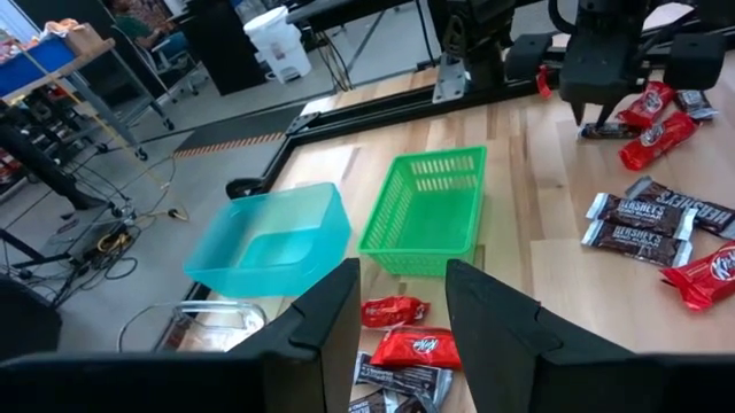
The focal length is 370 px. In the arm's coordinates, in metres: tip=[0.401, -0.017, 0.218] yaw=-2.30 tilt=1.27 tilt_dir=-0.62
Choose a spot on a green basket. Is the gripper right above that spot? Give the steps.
Green basket: pixel (427, 212)
Where the gripper would land: below the picture
Offset right in the picture ≈ -0.013 m
Offset up in the picture ≈ 0.276 m
Picture right, in the arm's axes = (cos(yaw), sin(yaw)) = (cos(-2.30), sin(-2.30)) = (-0.666, -0.746)
Picture up, in the arm's axes = (-sin(yaw), cos(yaw)) = (0.746, -0.666)
Move = offset right × picture right + offset up × picture up = -0.013 × (-0.666, -0.746) + 0.276 × (0.746, -0.666) = (0.215, -0.174) m
Target = tip + move = (0.401, -0.017) + (0.215, -0.174) = (0.616, -0.191) m
Length of the move = √(0.215² + (-0.174)²) = 0.277 m
Lined up (within 0.02 m)? 0.277 ≥ 0.02, so no
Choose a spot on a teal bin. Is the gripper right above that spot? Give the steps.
Teal bin: pixel (277, 234)
Where the gripper would land: below the picture
Offset right in the picture ≈ -0.230 m
Offset up in the picture ≈ 0.324 m
Picture right, in the arm's axes = (cos(yaw), sin(yaw)) = (cos(-2.30), sin(-2.30)) = (-0.666, -0.746)
Picture up, in the arm's axes = (-sin(yaw), cos(yaw)) = (0.746, -0.666)
Move = offset right × picture right + offset up × picture up = -0.230 × (-0.666, -0.746) + 0.324 × (0.746, -0.666) = (0.395, -0.044) m
Target = tip + move = (0.401, -0.017) + (0.395, -0.044) = (0.796, -0.061) m
Length of the move = √(0.395² + (-0.044)²) = 0.397 m
Lined up (within 0.02 m)? 0.397 ≥ 0.02, so no
